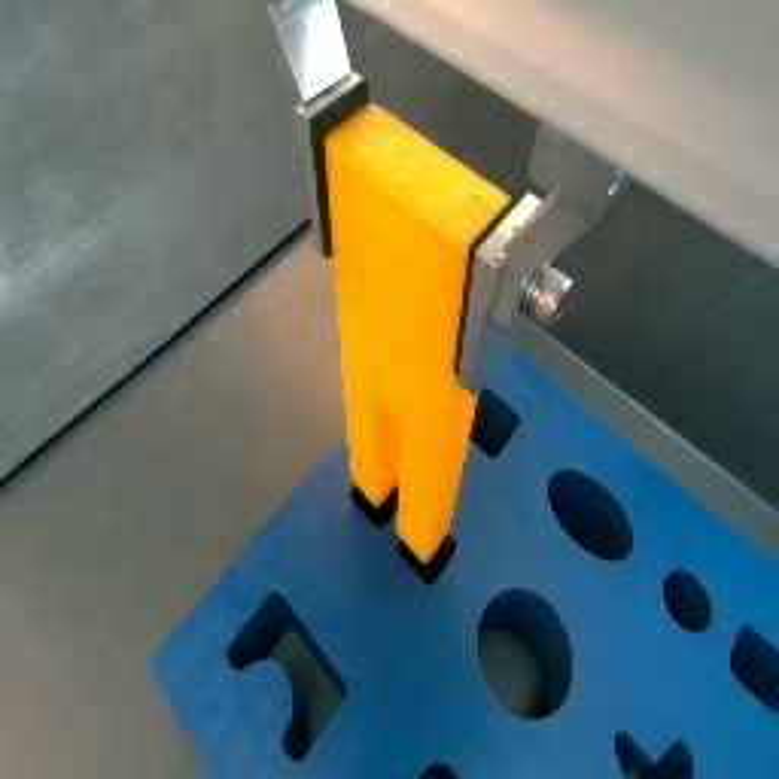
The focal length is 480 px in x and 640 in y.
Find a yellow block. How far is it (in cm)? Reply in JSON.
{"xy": [406, 336], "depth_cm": 14.4}
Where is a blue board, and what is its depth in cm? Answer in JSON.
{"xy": [336, 625], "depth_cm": 21.8}
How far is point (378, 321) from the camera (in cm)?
15.1
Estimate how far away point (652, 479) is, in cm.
25.2
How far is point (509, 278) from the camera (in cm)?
10.5
